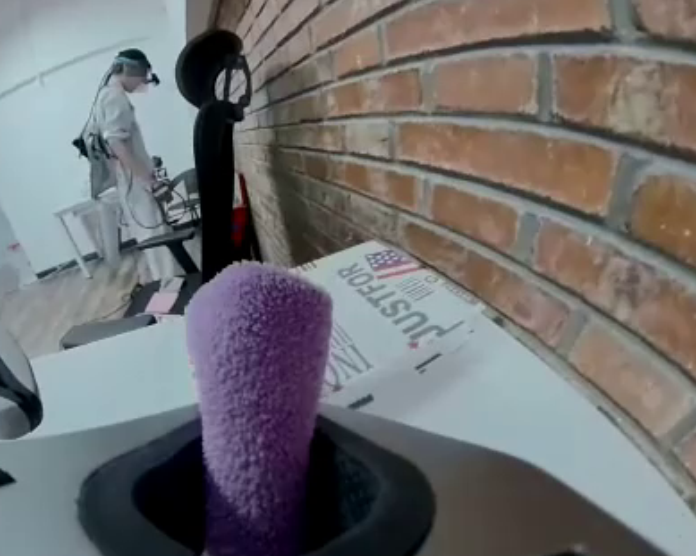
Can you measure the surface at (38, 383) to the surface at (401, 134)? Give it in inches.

21.6 inches

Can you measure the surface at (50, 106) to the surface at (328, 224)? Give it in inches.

126.0 inches

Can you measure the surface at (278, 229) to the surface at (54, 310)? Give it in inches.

94.4 inches

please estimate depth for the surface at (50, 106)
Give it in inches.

50.1 inches

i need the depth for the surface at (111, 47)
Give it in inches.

54.3 inches

